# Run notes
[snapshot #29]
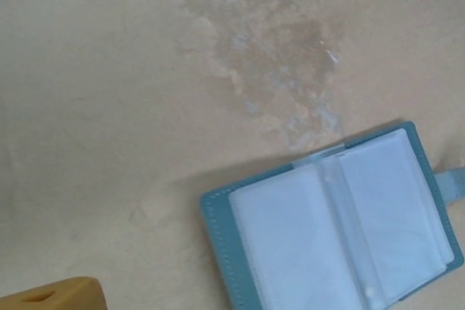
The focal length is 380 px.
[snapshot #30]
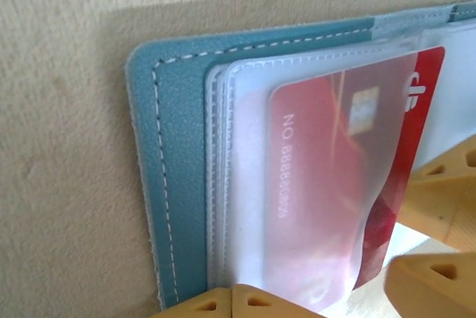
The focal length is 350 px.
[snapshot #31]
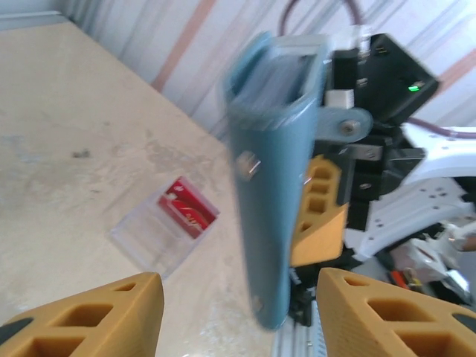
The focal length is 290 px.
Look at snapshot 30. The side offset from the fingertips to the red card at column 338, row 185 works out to 2.8cm to the right.
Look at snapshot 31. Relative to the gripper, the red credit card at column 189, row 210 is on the left.
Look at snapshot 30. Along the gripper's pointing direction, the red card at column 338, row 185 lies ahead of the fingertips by 1.2cm.
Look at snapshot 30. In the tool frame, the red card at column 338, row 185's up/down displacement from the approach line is 2.9cm up.
